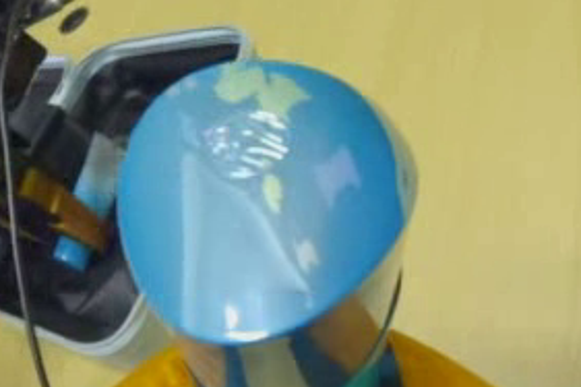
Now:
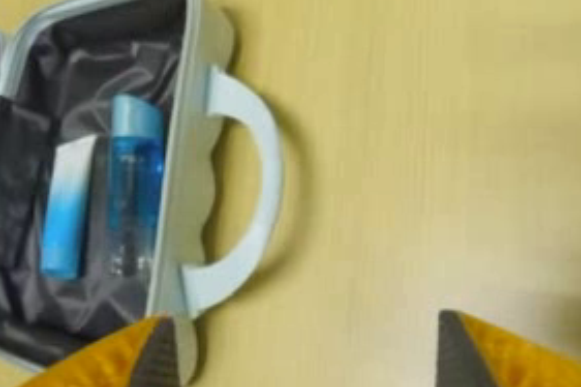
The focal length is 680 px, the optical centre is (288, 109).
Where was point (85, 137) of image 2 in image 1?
[118, 156]
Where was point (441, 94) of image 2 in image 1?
[429, 166]
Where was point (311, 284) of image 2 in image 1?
hidden
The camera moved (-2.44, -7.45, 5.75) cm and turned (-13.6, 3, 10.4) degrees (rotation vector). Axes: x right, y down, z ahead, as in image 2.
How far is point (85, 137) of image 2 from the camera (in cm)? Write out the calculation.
Match in image 1: (118, 156)
Lens distortion: too large to triangulate
Depth ~ 51.2 cm
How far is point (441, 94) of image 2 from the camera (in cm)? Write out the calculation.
Match in image 1: (429, 166)
Lens distortion: too large to triangulate
Depth ~ 42.8 cm
